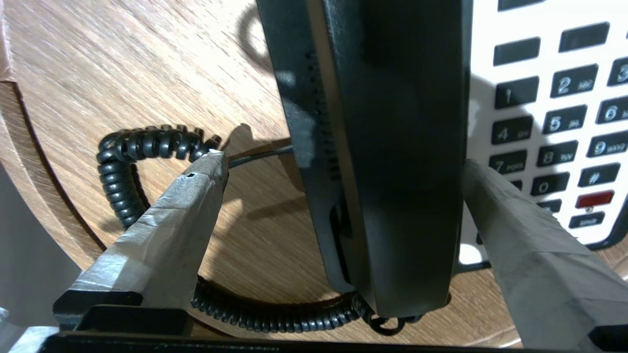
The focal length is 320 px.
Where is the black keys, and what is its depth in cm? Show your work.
Pixel: (564, 128)
Edges: (544, 124), (584, 115)
Apparent size = √((584 − 544)² + (124 − 115)²) = 41 px
Real size ≈ 1.6 cm
Depth = focal length × real size / apparent size = 320 × 1.6 / 41 = 12.5 cm
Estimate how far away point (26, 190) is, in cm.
18.6
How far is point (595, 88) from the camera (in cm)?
12.6
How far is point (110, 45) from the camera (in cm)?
15.7
